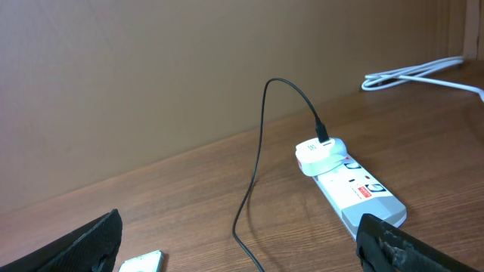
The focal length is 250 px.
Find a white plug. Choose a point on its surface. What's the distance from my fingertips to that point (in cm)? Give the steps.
Where the fingertips would meet: at (239, 225), depth ≈ 9.5 cm
White plug: at (320, 156), depth ≈ 33.9 cm
Forward = object depth − fingertip depth = 33.9 − 9.5 = 24.4 cm
Right of the fingertips ≈ 11.2 cm
Down from the fingertips ≈ -0.6 cm
Distance = √(forward² + right² + down²) = √(24.4² + 11.2² + (-0.6)²) = 26.9 cm
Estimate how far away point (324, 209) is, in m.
0.325
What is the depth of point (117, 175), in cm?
67.0
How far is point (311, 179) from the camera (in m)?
0.385
